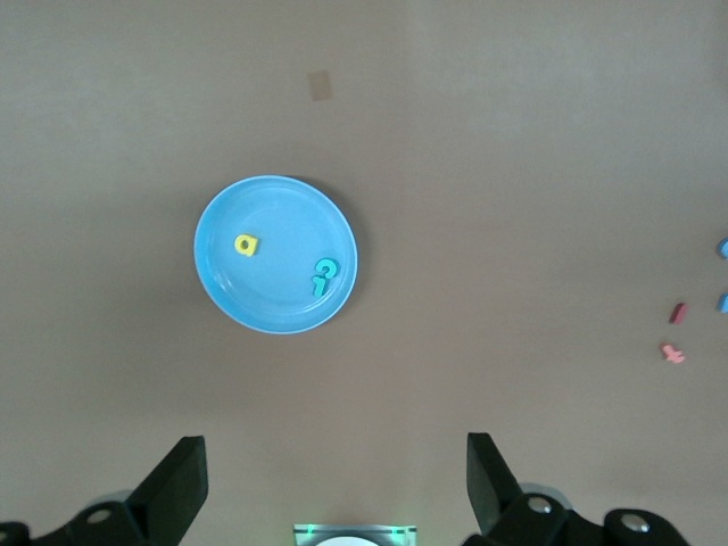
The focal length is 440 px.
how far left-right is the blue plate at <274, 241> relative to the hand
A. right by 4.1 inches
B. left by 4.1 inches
B
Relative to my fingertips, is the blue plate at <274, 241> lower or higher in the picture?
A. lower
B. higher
B
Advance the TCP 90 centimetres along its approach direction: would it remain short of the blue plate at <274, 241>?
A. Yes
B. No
B
